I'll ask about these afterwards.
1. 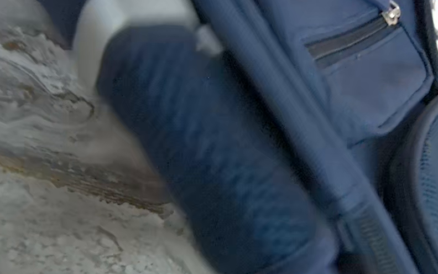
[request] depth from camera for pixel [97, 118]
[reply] The camera is 18.1 cm from pixel [97, 118].
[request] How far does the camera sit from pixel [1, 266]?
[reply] It's roughly 15.0 cm from the lens.
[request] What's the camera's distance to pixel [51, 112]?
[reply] 17.4 cm or so.
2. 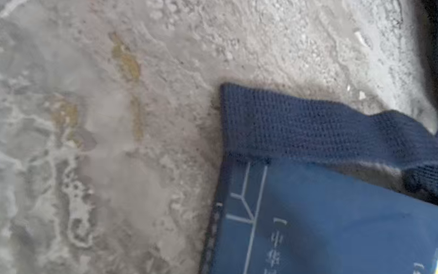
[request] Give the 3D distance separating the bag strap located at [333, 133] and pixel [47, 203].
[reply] Looks like 7.9 cm.
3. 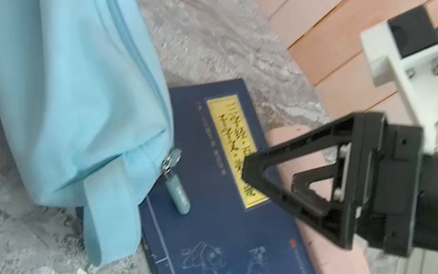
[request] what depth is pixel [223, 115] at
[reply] Roughly 32.9 cm.
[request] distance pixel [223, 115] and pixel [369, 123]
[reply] approx 16.7 cm
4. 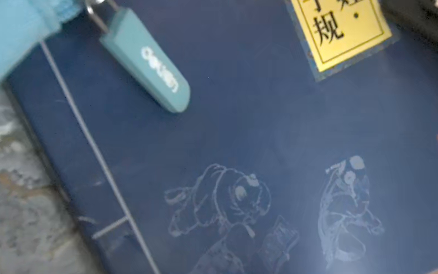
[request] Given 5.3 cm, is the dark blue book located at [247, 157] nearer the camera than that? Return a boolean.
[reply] false
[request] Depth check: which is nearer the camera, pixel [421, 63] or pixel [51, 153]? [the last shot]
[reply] Pixel [51, 153] is nearer.
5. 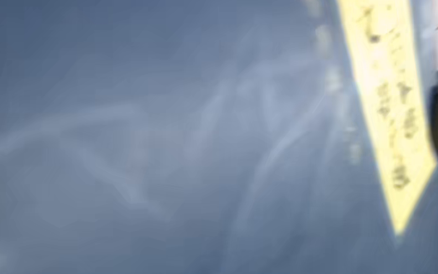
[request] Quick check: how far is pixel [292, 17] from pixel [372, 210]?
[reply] 4.7 cm or so.
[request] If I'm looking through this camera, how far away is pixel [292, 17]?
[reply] 5.8 cm or so.
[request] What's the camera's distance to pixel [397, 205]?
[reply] It's roughly 8.8 cm from the lens.
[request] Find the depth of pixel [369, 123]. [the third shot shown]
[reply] It's roughly 17.8 cm from the lens.
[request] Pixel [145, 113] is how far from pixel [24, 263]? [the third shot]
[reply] Roughly 9.7 cm.
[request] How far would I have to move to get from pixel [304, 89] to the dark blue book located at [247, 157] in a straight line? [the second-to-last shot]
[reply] Around 3.1 cm.
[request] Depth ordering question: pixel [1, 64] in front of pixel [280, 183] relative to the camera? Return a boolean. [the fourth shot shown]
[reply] true
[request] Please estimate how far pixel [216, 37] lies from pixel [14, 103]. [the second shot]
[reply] Straight line: 5.4 cm.
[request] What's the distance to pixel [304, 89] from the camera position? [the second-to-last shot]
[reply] Pixel [304, 89] sits about 12.6 cm away.
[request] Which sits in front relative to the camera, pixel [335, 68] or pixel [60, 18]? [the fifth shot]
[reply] Pixel [60, 18] is closer to the camera.
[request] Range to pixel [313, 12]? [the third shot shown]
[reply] About 50.4 cm from the camera.
